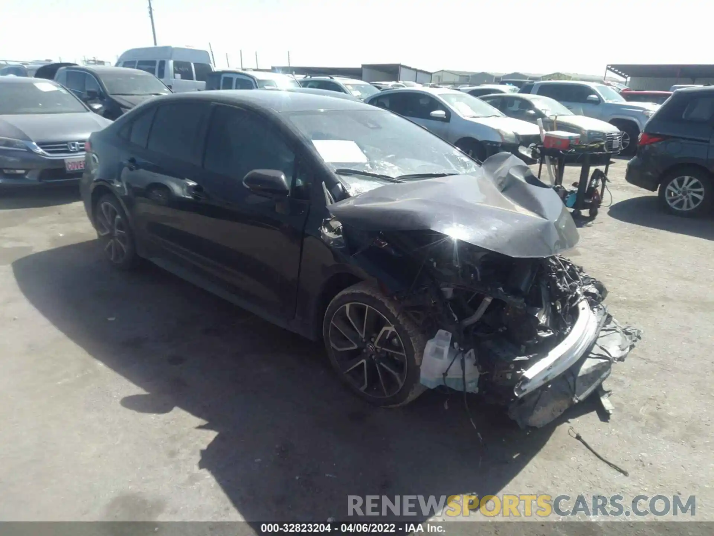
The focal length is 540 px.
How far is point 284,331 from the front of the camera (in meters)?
4.33

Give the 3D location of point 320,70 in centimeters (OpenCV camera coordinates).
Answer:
(-236, -1276, 3503)

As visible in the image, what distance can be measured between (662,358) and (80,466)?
3.95 metres

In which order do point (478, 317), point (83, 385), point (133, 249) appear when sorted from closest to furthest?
point (478, 317)
point (83, 385)
point (133, 249)

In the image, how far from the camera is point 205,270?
14.0 ft

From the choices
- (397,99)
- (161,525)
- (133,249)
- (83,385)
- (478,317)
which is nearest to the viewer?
(161,525)

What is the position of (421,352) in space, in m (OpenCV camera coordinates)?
(0.36, 0.48, 3.07)

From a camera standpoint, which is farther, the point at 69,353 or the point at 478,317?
the point at 69,353

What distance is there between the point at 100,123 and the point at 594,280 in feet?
26.0

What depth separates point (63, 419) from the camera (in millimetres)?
3211

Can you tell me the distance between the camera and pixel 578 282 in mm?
3504

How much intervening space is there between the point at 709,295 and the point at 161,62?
15580 millimetres

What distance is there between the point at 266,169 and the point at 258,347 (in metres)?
1.36

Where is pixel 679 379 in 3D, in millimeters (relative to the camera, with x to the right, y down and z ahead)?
(2253, 779, 3795)

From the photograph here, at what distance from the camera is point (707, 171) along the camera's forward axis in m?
7.70

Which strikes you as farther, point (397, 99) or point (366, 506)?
point (397, 99)

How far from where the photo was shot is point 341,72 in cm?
3422

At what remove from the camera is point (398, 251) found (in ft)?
10.2

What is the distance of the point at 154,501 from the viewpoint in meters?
2.65

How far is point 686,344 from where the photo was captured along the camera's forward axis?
428 centimetres

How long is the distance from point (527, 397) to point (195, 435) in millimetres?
1879

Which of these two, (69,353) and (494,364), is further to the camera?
(69,353)

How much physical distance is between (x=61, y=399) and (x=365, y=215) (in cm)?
224
